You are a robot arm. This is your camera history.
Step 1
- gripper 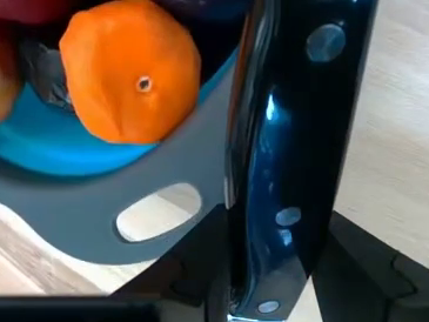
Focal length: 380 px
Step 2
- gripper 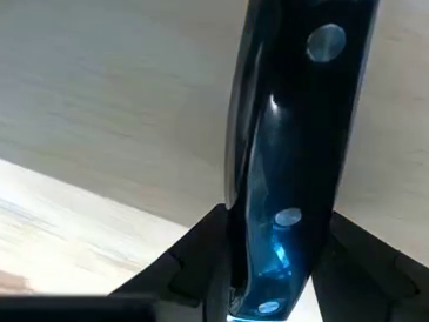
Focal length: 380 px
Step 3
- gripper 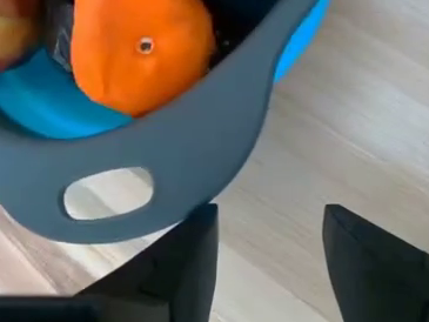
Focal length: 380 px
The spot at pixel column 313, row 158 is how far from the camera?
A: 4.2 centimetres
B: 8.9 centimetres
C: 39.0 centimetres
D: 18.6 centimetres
D
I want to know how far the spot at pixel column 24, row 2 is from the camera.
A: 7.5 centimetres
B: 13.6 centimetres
B
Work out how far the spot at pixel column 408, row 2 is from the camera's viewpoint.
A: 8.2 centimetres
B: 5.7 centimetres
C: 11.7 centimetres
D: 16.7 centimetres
D
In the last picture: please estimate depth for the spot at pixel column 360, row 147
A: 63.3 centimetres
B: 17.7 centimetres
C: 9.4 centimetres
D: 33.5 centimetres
B
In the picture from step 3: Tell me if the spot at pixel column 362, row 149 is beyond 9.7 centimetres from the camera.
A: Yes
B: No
A
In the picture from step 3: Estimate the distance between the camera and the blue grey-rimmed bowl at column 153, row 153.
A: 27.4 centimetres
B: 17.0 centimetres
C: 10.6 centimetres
C
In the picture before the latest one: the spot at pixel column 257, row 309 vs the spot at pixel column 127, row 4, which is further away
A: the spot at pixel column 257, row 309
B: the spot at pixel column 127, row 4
B
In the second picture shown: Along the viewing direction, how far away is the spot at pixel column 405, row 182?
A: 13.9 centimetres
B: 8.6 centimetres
A
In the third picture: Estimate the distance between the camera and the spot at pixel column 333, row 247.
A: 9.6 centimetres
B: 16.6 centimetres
A
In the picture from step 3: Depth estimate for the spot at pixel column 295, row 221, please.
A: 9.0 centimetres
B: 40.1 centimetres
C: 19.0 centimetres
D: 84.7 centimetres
C
